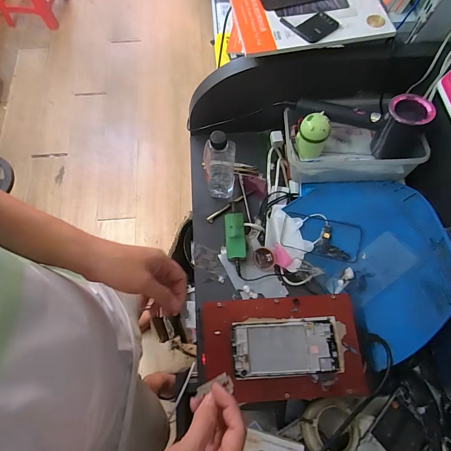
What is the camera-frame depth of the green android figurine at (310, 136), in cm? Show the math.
Opposite edges: (321, 112), (302, 161)
Actual size across the view ≈ 10.0 cm
Size in the image = √((321 − 302)² + (161 − 112)²) = 53 px
Focal length ≈ 310 px
Distance from the camera = focal length × actual size / size in the image = 310 × 10.0 / 53 = 58.5 cm
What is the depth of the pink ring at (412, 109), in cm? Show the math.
Opposite edges: (388, 105), (436, 114)
Actual size across the view ≈ 8.4 cm
Size in the image = √((436 − 388)² + (114 − 105)²) = 49 px
Distance from the camera = focal length × actual size / size in the image = 310 × 8.4 / 49 = 53.1 cm
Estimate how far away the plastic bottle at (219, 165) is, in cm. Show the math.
Opposite edges: (220, 130), (217, 198)
Actual size across the view ≈ 13.7 cm
Size in the image = √((220 − 217)² + (198 − 130)²) = 68 px
Distance from the camera = focal length × actual size / size in the image = 310 × 13.7 / 68 = 62.5 cm
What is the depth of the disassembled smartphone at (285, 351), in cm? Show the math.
Opposite edges: (232, 350), (336, 345)
Actual size across the view ≈ 15.7 cm
Size in the image = √((336 − 232)² + (350 − 345)²) = 104 px
Distance from the camera = focal length × actual size / size in the image = 310 × 15.7 / 104 = 46.8 cm
